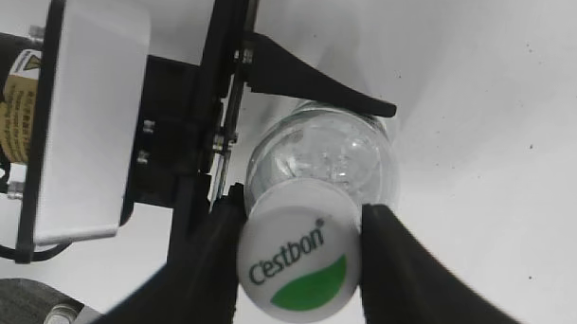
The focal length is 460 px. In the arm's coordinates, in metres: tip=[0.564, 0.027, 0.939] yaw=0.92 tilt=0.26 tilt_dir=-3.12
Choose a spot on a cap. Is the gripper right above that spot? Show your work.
Cap: at (298, 261)
Spot straight below the gripper: (301, 240)
Gap right in the image ≈ 0.001 m
Gap up in the image ≈ -0.003 m
Image right, in the arm's axes = (cos(yaw), sin(yaw)) = (cos(0.92), sin(0.92)) = (0.606, 0.796)
Image up, in the arm's axes = (-sin(yaw), cos(yaw)) = (-0.796, 0.606)
Move = gap right × image right + gap up × image up = 0.001 × (0.606, 0.796) + (-0.003) × (-0.796, 0.606) = (0.003, -0.001) m
Target = tip + move = (0.564, 0.027) + (0.003, -0.001) = (0.567, 0.026) m
Distance to move = √(0.003² + (-0.001)²) = 0.003 m
Lined up (within 0.02 m)? 0.003 < 0.02, so yes
